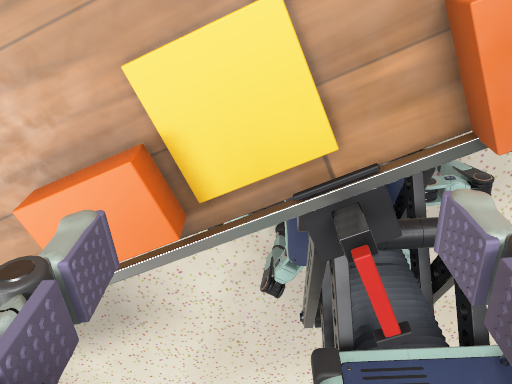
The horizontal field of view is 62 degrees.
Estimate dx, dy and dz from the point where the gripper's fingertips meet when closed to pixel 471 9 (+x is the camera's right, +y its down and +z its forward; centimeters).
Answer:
(15.0, -14.3, 16.4)

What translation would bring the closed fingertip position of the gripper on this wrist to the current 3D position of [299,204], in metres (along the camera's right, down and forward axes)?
(0.038, 0.001, 0.281)

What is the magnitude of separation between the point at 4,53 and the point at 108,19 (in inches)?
3.94

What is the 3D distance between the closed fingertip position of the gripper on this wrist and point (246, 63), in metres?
0.256

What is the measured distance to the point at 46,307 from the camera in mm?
101

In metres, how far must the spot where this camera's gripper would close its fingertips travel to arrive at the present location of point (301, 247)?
1.017

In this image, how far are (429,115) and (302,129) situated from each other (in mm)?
119

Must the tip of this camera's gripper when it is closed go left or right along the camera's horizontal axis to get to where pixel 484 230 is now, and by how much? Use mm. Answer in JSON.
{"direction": "right", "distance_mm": 55}

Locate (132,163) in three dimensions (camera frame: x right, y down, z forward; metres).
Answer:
(-0.108, -0.025, 0.368)

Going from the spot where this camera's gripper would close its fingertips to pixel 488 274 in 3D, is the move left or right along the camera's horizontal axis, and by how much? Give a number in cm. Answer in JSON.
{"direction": "right", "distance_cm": 5.6}

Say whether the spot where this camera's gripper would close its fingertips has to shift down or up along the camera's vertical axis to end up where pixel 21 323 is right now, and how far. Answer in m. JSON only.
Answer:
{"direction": "down", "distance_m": 0.017}

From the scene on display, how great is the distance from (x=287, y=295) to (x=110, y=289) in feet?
2.205

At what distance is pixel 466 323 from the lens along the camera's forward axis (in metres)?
0.600

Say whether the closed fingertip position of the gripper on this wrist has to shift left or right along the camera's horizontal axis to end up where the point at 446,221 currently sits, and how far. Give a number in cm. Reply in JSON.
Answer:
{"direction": "right", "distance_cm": 5.2}

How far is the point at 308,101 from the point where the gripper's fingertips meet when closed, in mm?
260

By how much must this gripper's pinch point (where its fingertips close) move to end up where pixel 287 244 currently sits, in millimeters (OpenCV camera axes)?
(80, 131, 1012)

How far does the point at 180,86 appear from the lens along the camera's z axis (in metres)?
0.374

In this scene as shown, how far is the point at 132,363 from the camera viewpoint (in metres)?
1.792

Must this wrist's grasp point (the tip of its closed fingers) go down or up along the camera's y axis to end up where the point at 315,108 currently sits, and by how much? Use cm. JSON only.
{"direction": "up", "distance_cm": 8.7}

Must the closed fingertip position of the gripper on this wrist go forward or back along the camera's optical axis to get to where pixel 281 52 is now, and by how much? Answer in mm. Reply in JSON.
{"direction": "forward", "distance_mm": 220}
